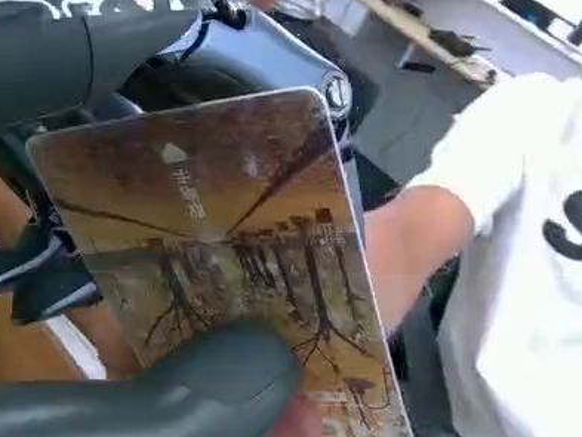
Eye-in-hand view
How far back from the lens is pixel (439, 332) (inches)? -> The camera is 30 in from pixel (439, 332).
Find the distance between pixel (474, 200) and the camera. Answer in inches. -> 25 in from the camera.
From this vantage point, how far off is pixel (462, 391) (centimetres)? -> It's roughly 72 cm from the lens.
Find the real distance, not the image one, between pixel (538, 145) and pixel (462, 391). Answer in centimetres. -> About 29 cm.
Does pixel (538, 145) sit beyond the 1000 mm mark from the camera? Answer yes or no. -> No
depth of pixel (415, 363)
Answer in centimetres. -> Pixel (415, 363) sits about 70 cm away.
